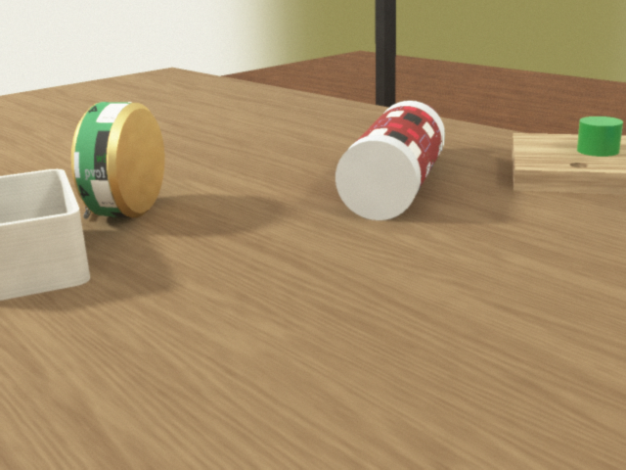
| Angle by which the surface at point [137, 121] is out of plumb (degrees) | 0 |
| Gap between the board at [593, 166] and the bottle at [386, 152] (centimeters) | 5.8 |
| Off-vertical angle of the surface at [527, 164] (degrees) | 90 |
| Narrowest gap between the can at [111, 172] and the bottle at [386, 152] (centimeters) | 14.3 |
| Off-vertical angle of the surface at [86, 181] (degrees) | 5 |
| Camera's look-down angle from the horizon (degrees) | 22 |
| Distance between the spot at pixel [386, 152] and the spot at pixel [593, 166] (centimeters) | 17.8 |
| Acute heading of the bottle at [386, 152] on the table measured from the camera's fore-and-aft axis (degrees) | 19 |
